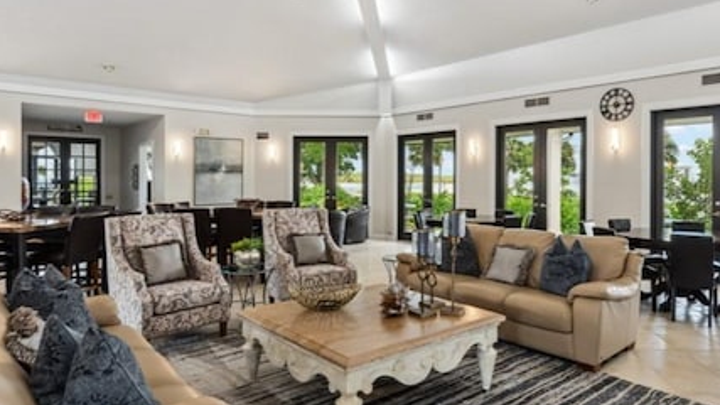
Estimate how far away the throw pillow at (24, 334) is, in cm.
184.0
